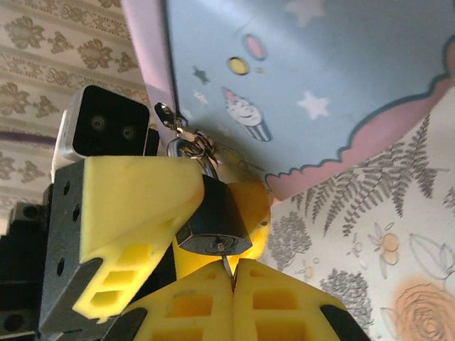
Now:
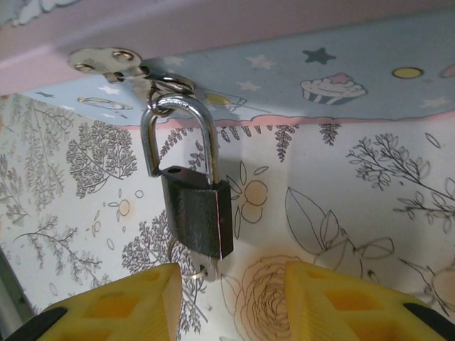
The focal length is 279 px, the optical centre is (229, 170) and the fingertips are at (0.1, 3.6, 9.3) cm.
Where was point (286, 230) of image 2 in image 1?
[417, 265]
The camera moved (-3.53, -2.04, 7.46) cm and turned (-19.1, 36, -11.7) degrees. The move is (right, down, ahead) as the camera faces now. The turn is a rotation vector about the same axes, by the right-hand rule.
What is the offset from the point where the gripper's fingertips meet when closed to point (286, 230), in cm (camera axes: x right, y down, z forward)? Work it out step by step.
Same point in image 1: (417, 265)
Lens distortion: small
Corrected for the turn = (417, 265) rotated by (19.1, -36, 11.7) degrees = (206, 172)
Parallax in x = 206 - 286 = -80 px
Pixels from centre = 206 - 229 = -23 px
Depth = (focal length * move right - pixels from centre * move ahead) / parallax = (279 * (-3.53) - (-23) * 7.46) / (-80) = (-984.87 - (-171.58)) / (-80) = -813.29 / (-80) = 10.2 cm
Right of the camera = (x - centre x) * depth / focal length = (286 - 229) * 10.2 / 279 = 2.1 cm
Down from the camera = (y - centre y) * depth / focal length = (230 - 170) * 10.2 / 279 = 2.2 cm
From the fingertips = (right, down, depth) - fingertips = (2.1, 2.2, 10.2) - (0.1, 3.6, 9.3) = (2.0, -1.4, 0.9) cm
Between the fingers? maybe
